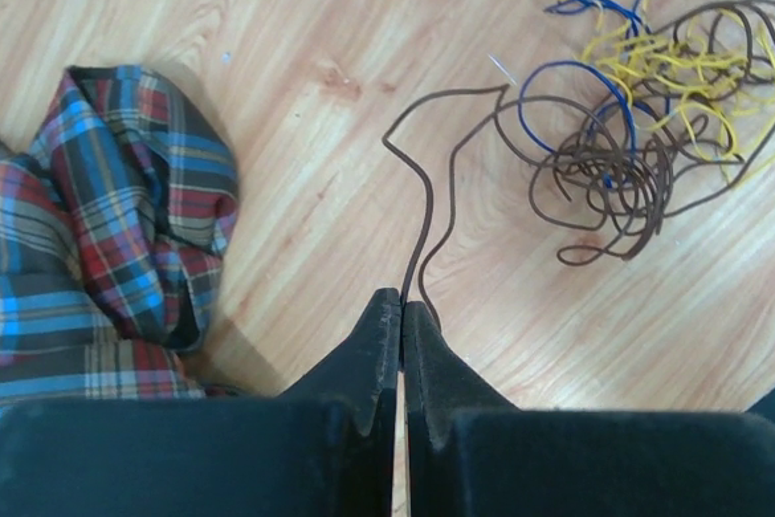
> L/R offset to the plaid cloth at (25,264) from the tips in meters? Format: JSON Positive means right.
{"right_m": -0.207}
> Along the line the hand is pointing, how far ahead of the fingertips does the plaid cloth lie in meters? Format: JSON
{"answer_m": 0.101}
